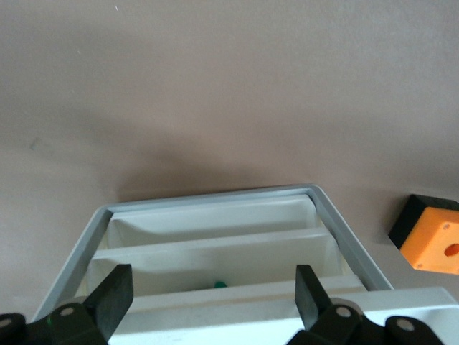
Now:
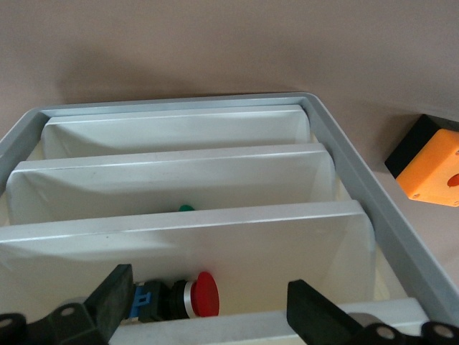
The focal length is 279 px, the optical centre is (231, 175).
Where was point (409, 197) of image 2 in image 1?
[414, 267]
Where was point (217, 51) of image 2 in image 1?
[240, 159]
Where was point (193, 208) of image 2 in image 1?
[225, 284]
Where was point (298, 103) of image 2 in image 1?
[306, 193]
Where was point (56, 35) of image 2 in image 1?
[124, 156]
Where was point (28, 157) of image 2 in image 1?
[97, 247]
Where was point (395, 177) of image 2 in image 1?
[399, 248]
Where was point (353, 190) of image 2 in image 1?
[354, 267]
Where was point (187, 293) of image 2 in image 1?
out of view
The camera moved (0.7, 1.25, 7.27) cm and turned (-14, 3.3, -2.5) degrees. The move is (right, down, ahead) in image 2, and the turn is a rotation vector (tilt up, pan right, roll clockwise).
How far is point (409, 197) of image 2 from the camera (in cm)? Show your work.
Match in image 1: (414, 267)
Lens distortion: small
Corrected for the turn = (414, 267) rotated by (14, -3.3, 2.5) degrees = (381, 201)
Shift in x = 381 − 409 = -28 px
Pixels from centre = 381 − 231 = 150 px
Depth = (focal length × move right − pixels from centre × move ahead) ÷ shift = (279 × 0.7 − 150 × 7.27) ÷ (-28) = (195.3 − 1090.5) ÷ (-28) = -895.2 ÷ (-28) = 32.0 cm
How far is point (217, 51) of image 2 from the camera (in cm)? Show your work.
Match in image 1: (240, 159)
Lens distortion: small
Corrected for the turn = (240, 159) rotated by (14, -3.3, 2.5) degrees = (226, 88)
Shift in y = 88 − 51 = 37 px
Pixels from centre = 88 − 175 = -87 px
Depth = (focal length × move down − pixels from centre × move ahead) ÷ shift = (279 × 1.25 − (-87) × 7.27) ÷ 37 = (348.75 − (-632.49)) ÷ 37 = 981.24 ÷ 37 = 26.5 cm
